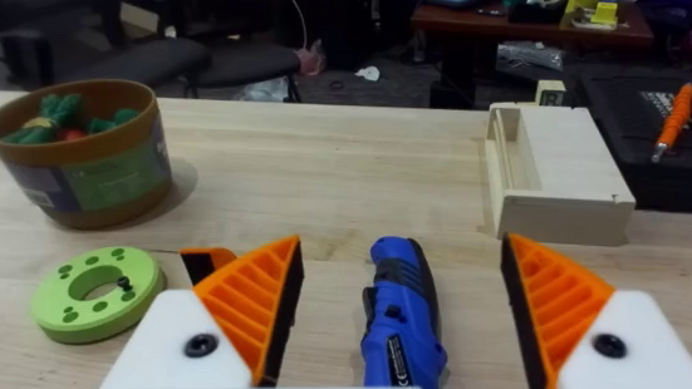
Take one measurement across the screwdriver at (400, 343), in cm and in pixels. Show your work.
Physical size: about 5.4 cm
Edge pixels: (361, 343), (442, 343)
Size in the image = 442 - 361 = 81 px
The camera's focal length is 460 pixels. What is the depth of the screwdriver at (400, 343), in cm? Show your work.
Depth = focal length * physical size / size in the image = 460 * 5.4 / 81 = 30.7 cm
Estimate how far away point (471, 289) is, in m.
0.382
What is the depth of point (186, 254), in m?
0.288
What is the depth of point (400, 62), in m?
3.261
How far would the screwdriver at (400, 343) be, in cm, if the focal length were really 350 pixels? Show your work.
Depth = focal length * physical size / size in the image = 350 * 5.4 / 81 = 23.3 cm
